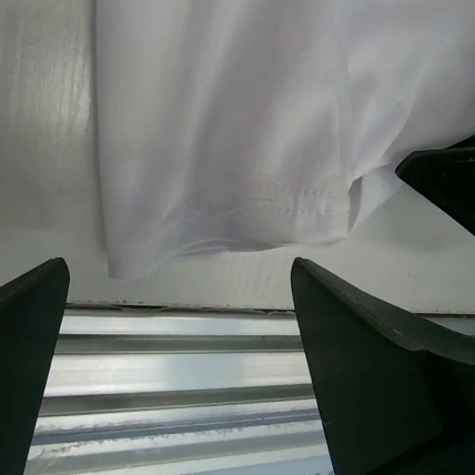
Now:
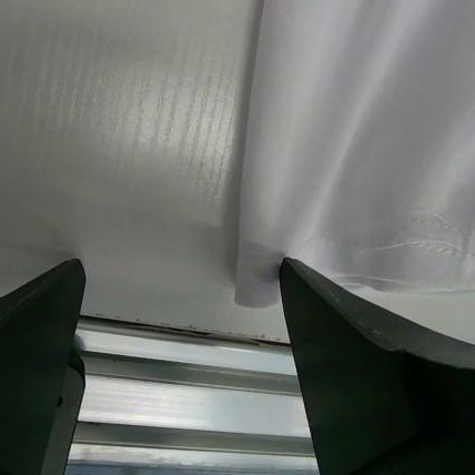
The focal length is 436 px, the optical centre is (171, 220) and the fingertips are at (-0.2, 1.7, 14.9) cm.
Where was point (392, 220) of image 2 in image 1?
[234, 184]
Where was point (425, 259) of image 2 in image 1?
[264, 218]
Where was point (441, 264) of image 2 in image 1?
[277, 222]
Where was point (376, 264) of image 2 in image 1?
[228, 227]
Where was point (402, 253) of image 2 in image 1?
[245, 215]
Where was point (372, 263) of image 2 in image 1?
[225, 226]
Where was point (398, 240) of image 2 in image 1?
[240, 203]
